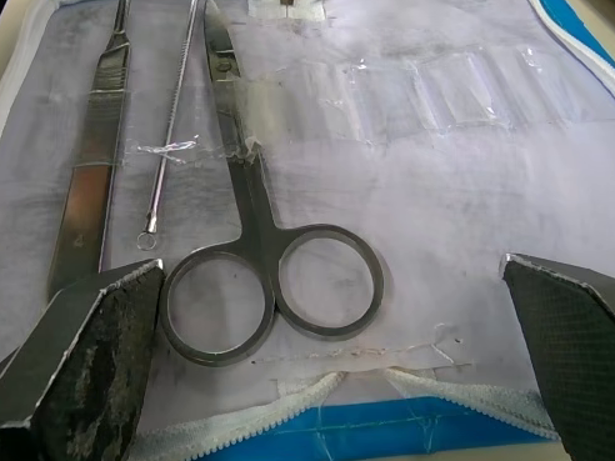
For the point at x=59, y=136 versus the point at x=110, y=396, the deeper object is the point at x=59, y=136.
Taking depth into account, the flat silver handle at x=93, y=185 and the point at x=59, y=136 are 2.2 centimeters apart.
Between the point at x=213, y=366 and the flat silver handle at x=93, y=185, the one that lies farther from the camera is the flat silver handle at x=93, y=185.
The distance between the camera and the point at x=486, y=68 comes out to 14.4 centimeters.
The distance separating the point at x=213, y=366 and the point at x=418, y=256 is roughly 4.9 centimeters.
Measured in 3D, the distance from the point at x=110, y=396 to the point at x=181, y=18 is 13.0 centimeters.
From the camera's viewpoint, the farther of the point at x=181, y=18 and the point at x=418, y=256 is the point at x=181, y=18.
